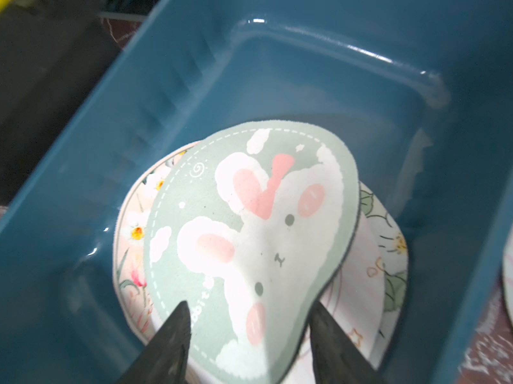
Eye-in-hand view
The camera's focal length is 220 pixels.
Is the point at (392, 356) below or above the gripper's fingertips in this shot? Below.
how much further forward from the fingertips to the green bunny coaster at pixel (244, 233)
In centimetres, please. 6.7 cm.
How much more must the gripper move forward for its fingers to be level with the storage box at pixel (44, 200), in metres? 0.073 m.
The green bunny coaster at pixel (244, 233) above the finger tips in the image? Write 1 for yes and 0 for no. 1.
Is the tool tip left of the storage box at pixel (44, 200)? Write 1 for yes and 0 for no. 0
